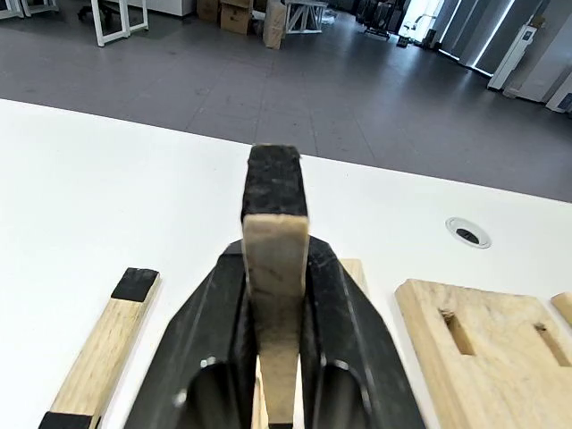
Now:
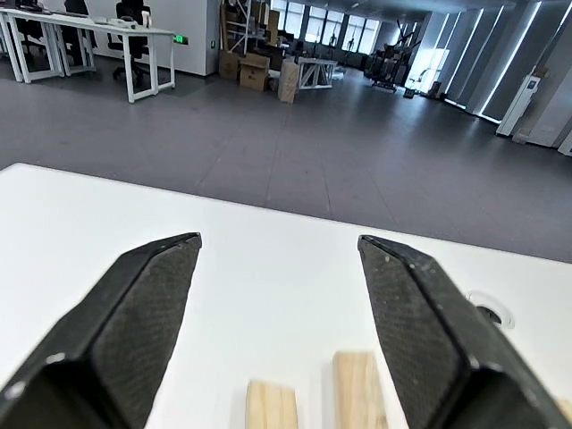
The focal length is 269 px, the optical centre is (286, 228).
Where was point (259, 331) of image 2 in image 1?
hidden
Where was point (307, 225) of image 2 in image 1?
hidden
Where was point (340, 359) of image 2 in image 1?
hidden
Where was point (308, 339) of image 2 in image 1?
hidden
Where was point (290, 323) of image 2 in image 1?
hidden
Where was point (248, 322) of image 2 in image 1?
hidden
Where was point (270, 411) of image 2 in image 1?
hidden
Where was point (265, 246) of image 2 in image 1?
hidden
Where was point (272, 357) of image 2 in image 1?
hidden
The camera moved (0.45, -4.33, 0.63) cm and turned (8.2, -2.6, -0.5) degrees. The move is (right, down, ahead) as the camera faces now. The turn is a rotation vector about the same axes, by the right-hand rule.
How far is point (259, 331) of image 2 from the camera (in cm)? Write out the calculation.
Same point in image 1: hidden, so can't triangulate
Estimated depth: about 25.6 cm
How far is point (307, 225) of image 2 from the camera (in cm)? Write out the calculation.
Same point in image 1: hidden, so can't triangulate
Estimated depth: about 41.9 cm
